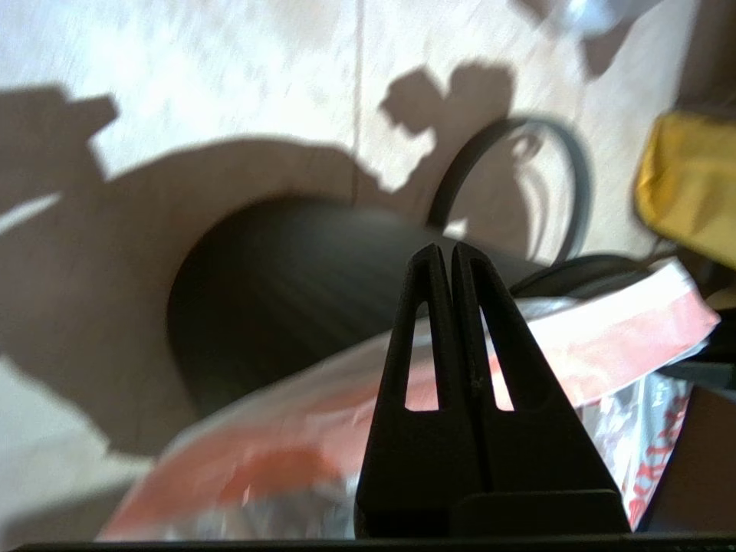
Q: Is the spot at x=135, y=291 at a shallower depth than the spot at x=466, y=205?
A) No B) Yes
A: B)
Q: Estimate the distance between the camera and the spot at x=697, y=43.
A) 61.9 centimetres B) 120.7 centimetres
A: A)
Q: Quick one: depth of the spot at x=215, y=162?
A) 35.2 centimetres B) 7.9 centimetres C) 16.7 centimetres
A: A)
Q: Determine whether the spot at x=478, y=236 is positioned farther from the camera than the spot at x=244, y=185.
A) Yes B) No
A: A)
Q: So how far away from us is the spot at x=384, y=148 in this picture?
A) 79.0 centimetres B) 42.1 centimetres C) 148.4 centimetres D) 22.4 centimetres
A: B)
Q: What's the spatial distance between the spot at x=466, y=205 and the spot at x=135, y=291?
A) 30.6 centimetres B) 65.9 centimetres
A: A)
